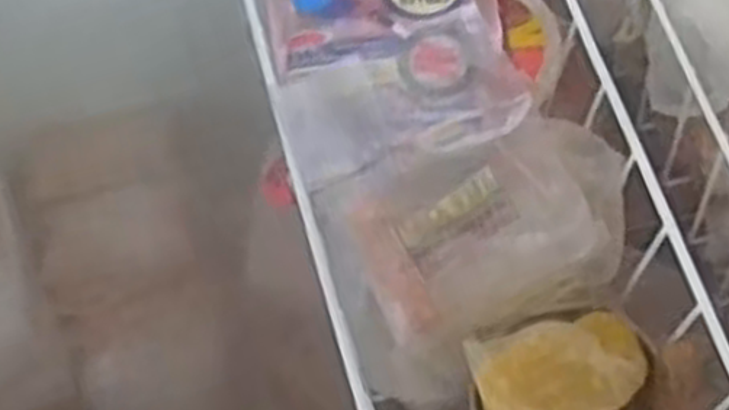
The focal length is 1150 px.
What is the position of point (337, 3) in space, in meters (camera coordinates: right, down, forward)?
(-0.017, -0.127, 0.722)

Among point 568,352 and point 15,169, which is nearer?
point 568,352

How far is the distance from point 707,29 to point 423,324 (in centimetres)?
26.4

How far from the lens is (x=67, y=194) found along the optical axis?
106.2 cm

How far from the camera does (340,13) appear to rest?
719 millimetres

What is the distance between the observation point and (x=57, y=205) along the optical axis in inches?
41.86

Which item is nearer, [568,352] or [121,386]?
[568,352]

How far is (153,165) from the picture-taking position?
3.516ft

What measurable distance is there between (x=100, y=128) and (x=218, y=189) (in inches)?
4.79

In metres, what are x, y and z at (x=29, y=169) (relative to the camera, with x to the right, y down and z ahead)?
(-0.305, -0.032, 1.047)

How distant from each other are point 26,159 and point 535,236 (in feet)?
1.828

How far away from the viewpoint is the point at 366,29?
71.4 cm

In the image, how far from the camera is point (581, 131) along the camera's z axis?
734 millimetres

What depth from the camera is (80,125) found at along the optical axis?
1047mm

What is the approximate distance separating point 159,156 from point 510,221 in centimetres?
48.8

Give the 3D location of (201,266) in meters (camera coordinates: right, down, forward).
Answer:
(-0.155, 0.059, 1.097)

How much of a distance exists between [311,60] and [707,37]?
25.1cm

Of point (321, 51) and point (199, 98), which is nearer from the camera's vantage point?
point (321, 51)

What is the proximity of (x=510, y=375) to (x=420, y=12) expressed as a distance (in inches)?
9.09

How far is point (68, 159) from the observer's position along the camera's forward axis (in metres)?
1.055

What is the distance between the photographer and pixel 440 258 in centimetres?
66.4
